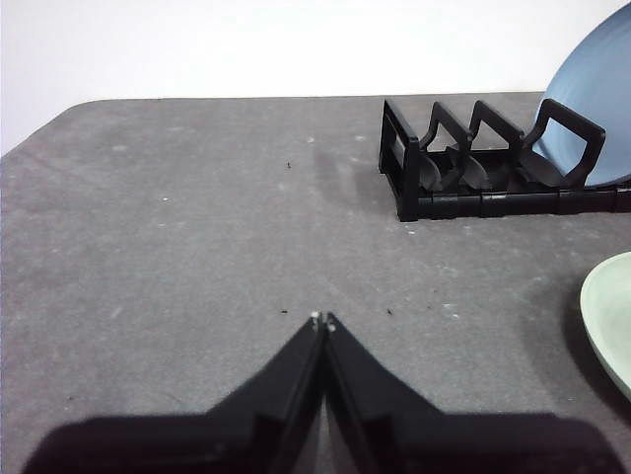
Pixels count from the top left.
**How far off is point (522, 303) from whoever took this picture? Answer in a sentence.**
Point (522, 303) has a depth from the camera of 0.314 m.

**What is the depth value of the blue plate @ (596, 99)? Answer in a sentence.**
Looking through the camera, the blue plate @ (596, 99) is about 0.462 m away.

**For point (198, 39) and the rack @ (493, 163), how much farther from the camera is the first? Answer in a sentence.**
Point (198, 39) sits deeper in the scene than the rack @ (493, 163), by 0.216 m.

